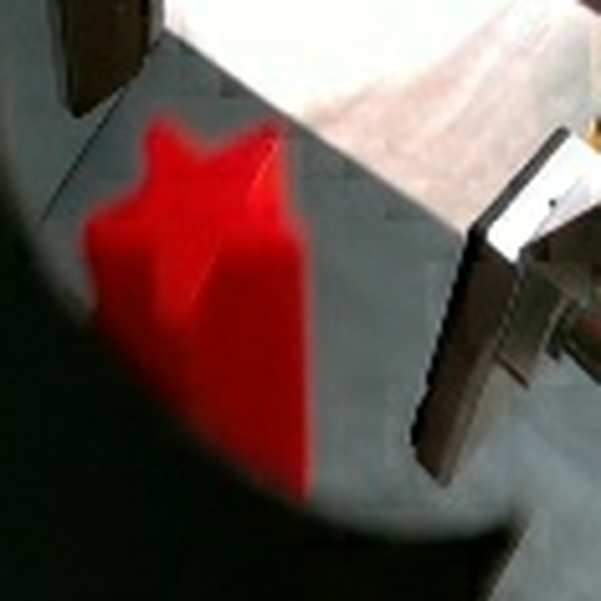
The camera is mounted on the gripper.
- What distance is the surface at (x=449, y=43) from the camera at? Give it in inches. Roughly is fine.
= 24
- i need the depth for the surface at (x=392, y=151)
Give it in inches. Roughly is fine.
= 24
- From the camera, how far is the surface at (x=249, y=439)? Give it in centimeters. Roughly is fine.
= 13
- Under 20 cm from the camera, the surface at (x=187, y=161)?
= Yep
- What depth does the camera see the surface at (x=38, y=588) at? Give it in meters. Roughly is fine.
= 0.12
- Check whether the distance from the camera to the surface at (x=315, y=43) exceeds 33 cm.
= Yep
